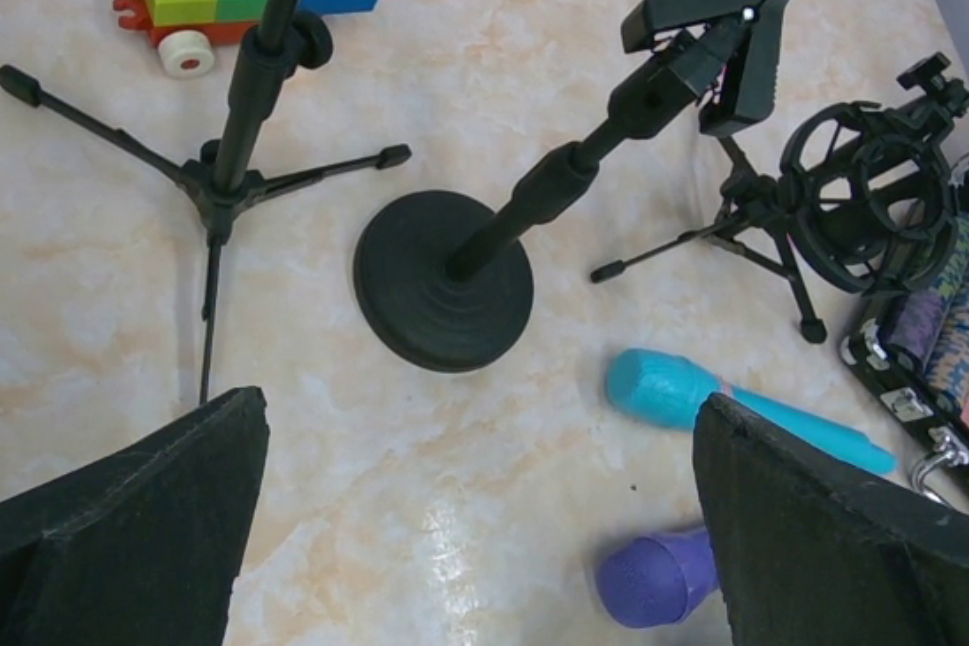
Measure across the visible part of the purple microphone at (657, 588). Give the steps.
True span ~ 4.8 cm
Edges: (647, 533), (664, 625)
Span in the image = sqrt((664 - 647)**2 + (625 - 533)**2) = 94 px
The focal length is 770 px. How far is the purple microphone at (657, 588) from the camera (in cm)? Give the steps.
Distance = focal length * true span / span in the image = 770 * 4.8 / 94 = 39.3 cm
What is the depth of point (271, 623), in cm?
35.9
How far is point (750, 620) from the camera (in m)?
0.117
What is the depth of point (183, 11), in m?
0.396
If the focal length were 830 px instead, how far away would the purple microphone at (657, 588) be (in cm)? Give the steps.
Distance = focal length * true span / span in the image = 830 * 4.8 / 94 = 42.4 cm
